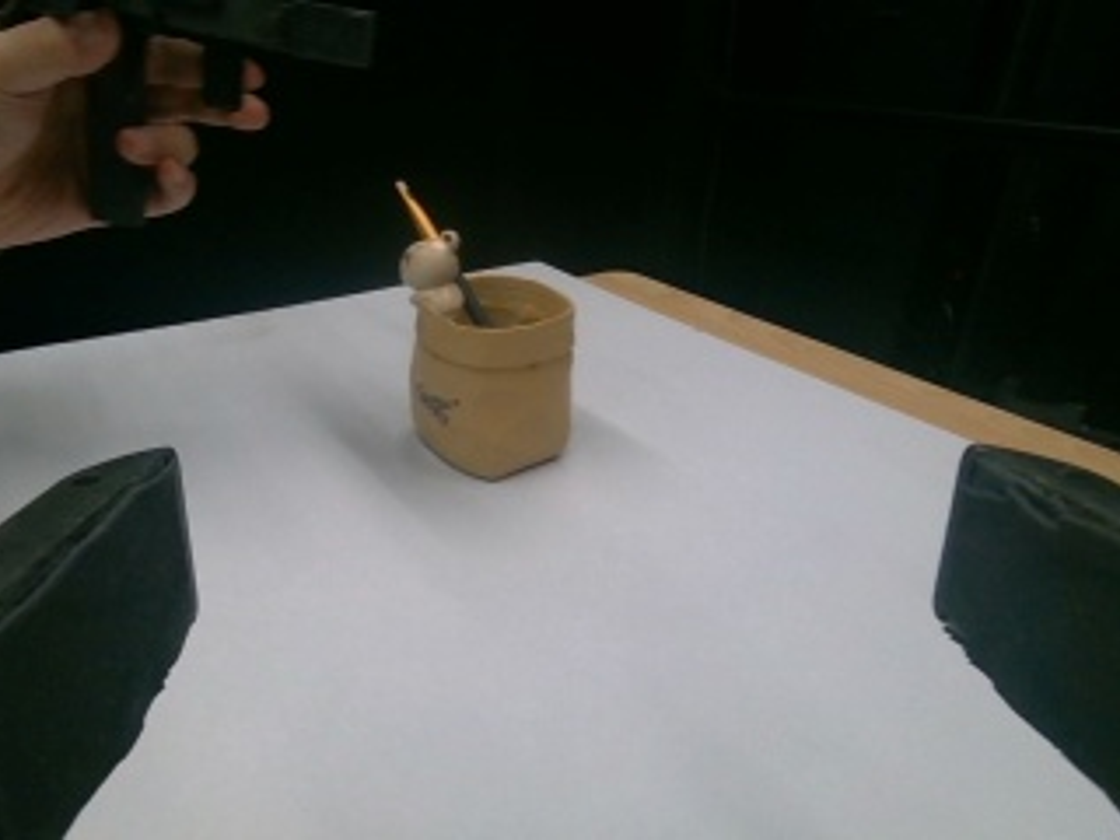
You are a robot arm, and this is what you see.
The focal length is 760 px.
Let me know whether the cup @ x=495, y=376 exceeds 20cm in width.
No.
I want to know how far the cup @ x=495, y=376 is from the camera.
33.5cm.
